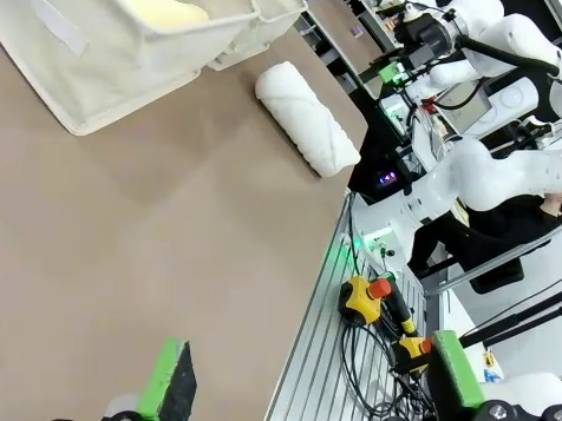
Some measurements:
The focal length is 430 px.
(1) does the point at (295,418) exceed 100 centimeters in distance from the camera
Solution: no
